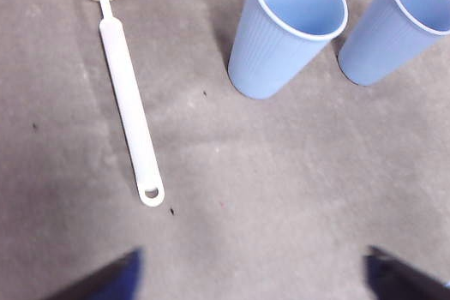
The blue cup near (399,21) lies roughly 12.3 inches from the fingertips.
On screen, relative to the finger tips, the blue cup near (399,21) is higher.
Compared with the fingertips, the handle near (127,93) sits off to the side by 4.1 inches left.
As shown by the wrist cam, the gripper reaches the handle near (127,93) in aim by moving up.
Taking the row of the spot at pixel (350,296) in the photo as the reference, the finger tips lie above it.
